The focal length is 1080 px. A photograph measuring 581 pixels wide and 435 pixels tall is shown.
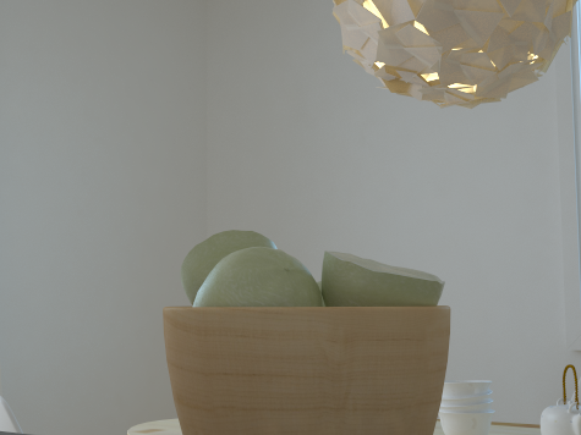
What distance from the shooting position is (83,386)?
187 inches

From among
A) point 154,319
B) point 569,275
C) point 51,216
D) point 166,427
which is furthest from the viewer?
point 154,319

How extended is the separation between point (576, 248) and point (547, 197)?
0.26 metres

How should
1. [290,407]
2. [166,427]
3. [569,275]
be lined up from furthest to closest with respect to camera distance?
[569,275] → [166,427] → [290,407]

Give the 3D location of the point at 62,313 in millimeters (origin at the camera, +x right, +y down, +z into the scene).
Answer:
(-988, 416, 4680)

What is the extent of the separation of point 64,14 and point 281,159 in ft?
4.10

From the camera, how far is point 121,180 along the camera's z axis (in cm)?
501

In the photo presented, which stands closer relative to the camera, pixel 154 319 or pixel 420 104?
pixel 420 104

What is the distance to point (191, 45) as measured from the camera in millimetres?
5466

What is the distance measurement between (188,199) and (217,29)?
90cm

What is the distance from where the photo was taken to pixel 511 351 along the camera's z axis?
4.50 m

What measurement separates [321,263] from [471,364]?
0.87 m

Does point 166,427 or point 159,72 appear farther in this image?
point 159,72

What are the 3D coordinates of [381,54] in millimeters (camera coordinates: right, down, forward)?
(221, -400, 2649)

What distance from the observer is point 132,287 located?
5038 mm

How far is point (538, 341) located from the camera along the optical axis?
4436 millimetres

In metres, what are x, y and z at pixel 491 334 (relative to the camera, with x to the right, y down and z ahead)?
(0.83, 0.48, 4.56)

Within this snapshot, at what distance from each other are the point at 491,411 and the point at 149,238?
2.58 metres

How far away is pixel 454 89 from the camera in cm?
269

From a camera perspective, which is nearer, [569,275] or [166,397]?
[569,275]

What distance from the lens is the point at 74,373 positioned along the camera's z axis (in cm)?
472

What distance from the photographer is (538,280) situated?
4448 millimetres

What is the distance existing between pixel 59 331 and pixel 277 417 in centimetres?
411
